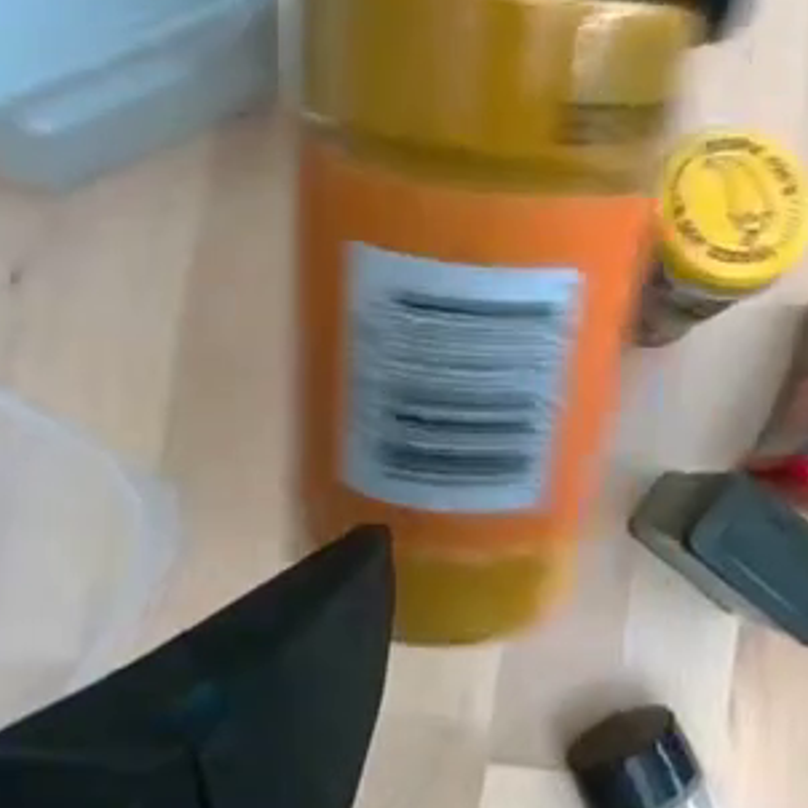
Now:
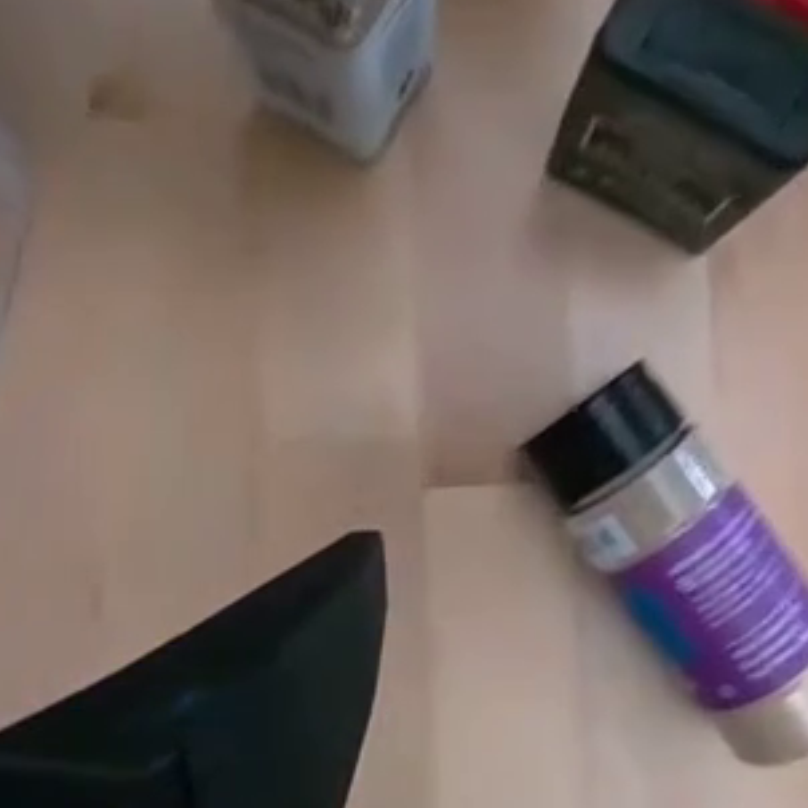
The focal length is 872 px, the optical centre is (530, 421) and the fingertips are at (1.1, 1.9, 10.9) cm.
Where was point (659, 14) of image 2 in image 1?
[734, 520]
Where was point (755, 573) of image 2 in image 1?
out of view
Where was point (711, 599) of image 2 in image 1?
out of view
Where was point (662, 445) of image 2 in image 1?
[671, 800]
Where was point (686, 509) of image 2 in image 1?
out of view
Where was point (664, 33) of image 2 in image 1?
[734, 534]
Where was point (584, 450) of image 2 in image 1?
[613, 788]
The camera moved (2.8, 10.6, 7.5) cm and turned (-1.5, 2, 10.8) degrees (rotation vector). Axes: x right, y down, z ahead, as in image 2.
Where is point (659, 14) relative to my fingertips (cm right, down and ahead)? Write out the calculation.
Match in image 1: (734, 520)
Lens distortion: small
Corrected for the turn = (734, 520) rotated by (1.5, -2, -10.8) degrees = (715, 460)
Parallax in y = 460 - 14 = 446 px
Pixels from centre = 460 - 421 = 39 px
Depth = (focal length × move down - pixels from centre × move ahead) / parallax = (872 × 10.6 - 39 × 7.5) / 446 = (9243.2 - 292.5) / 446 = 8950.7 / 446 = 20.1 cm
Right of the camera = (x - centre x) × depth / focal length = (659 - 530) × 20.1 / 872 = 3.0 cm
Down from the camera = (y - centre y) × depth / focal length = (14 - 421) × 20.1 / 872 = -9.4 cm
From the fingertips = (right, down, depth) - fingertips = (3.0, -9.4, 20.1) - (1.1, 1.9, 10.9) = (1.9, -11.3, 9.2) cm
Would the fingertips close on that exact spot? no
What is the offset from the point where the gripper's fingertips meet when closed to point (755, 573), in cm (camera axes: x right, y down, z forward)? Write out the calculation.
Match in image 1: out of view, so can't triangulate
Estimated depth ≈ 22.9 cm
Right of the camera = (x - centre x) × depth / focal length = (755 - 530) × 22.9 / 872 = 5.9 cm
Down from the camera = (y - centre y) × depth / focal length = (573 - 421) × 22.9 / 872 = 4.0 cm
From the fingertips = (right, down, depth) - fingertips = (5.9, 4.0, 22.9) - (1.1, 1.9, 10.9) = (4.8, 2.1, 12.0) cm
Would the fingertips close on that exact spot? no
